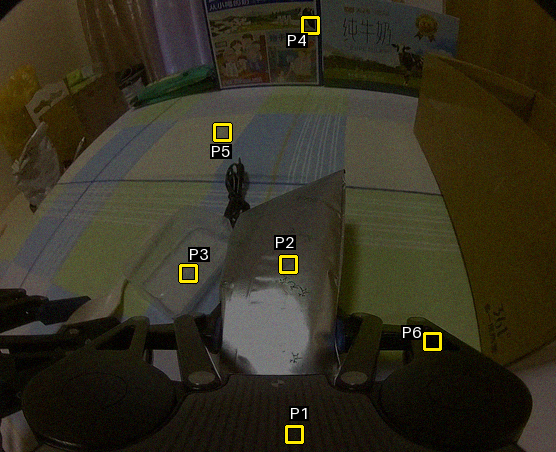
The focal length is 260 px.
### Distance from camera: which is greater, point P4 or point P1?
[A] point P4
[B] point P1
A

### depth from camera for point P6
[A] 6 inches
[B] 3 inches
B

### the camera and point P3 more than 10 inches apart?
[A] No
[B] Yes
A

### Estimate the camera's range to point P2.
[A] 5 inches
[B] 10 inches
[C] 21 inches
A

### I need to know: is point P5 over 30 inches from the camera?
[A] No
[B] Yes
A

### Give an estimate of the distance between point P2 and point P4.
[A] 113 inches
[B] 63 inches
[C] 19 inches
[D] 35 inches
C

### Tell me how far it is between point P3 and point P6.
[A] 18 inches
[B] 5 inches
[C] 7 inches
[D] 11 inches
C

